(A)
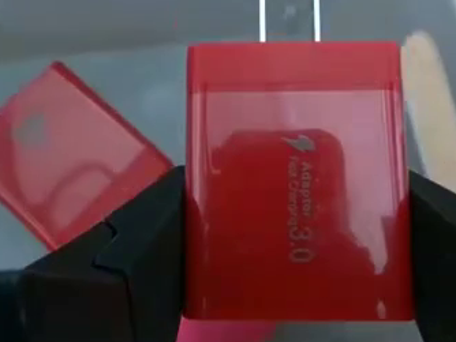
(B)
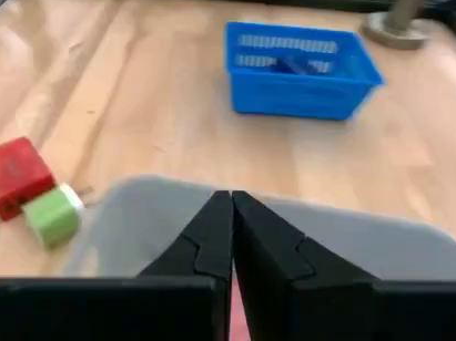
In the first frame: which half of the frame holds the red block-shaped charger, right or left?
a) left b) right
b) right
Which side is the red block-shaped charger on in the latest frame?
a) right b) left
b) left
